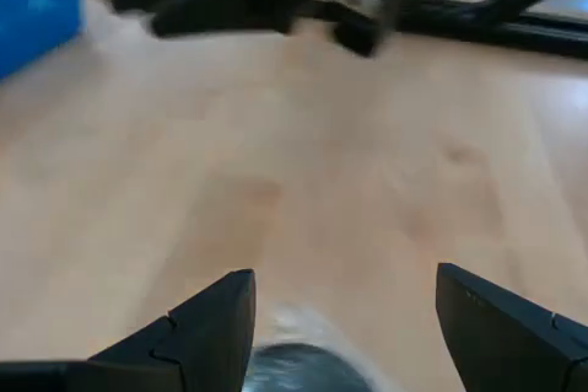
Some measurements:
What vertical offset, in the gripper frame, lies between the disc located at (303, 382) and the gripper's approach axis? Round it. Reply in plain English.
You need 7 centimeters down.
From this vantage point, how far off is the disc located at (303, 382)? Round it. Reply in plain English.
17 centimeters.
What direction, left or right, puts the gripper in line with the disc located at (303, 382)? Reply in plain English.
It's left for the disc located at (303, 382).
